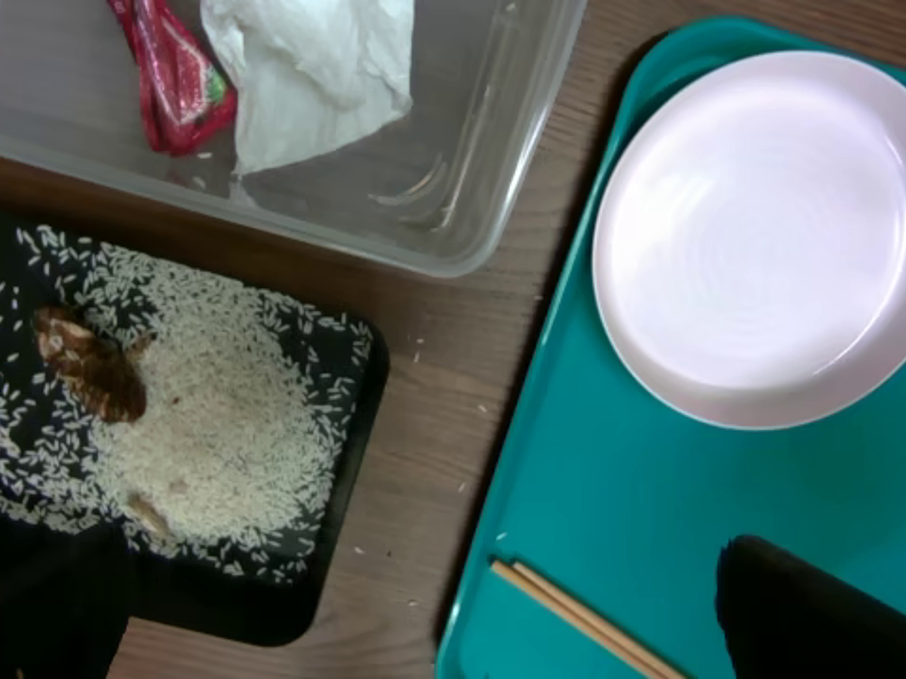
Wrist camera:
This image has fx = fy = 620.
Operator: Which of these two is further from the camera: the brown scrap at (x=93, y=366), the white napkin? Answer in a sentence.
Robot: The brown scrap is deeper.
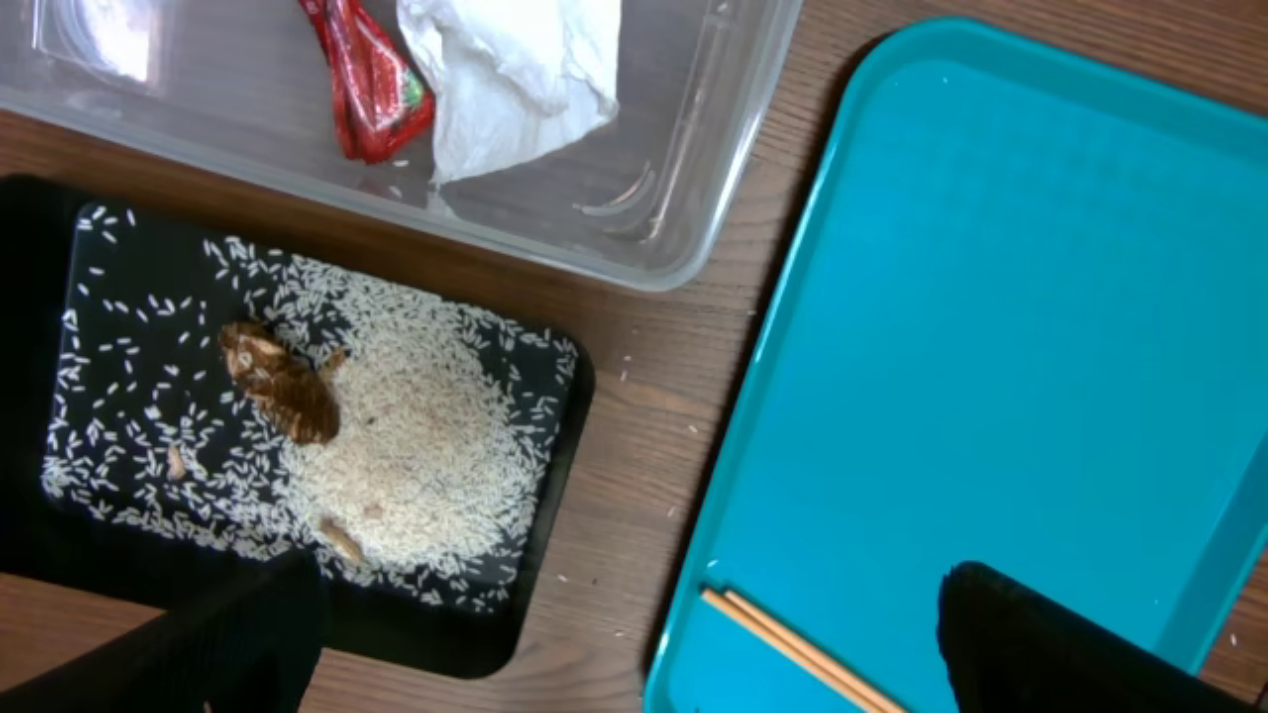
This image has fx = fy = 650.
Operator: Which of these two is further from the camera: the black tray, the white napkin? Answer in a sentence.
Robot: The black tray is deeper.
